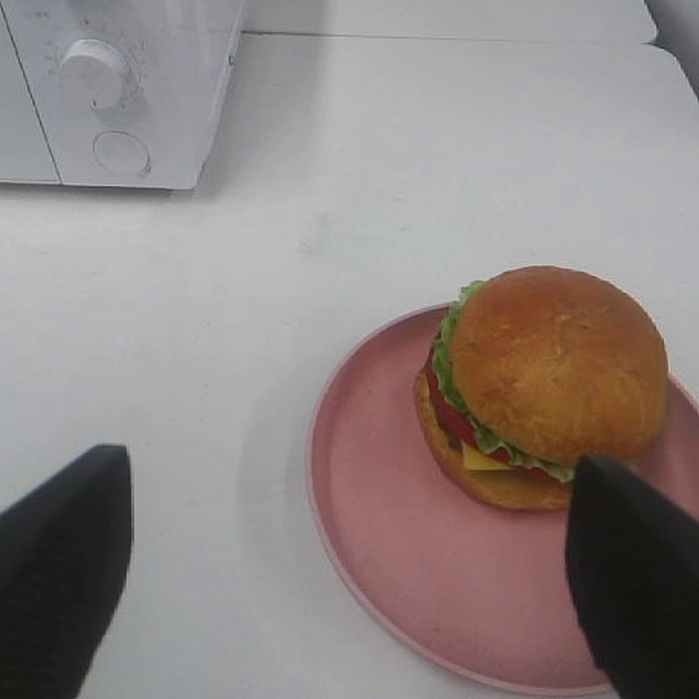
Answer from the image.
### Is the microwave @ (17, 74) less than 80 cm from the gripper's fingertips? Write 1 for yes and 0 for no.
1

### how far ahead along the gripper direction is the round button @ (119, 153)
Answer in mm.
approx. 401 mm

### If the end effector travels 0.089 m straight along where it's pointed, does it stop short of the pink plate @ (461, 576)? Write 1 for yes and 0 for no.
1

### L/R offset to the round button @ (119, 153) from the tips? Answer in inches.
left 5.8 in

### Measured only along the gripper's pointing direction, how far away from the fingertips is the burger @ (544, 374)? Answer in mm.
approx. 180 mm

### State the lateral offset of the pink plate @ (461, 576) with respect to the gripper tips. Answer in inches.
right 1.9 in

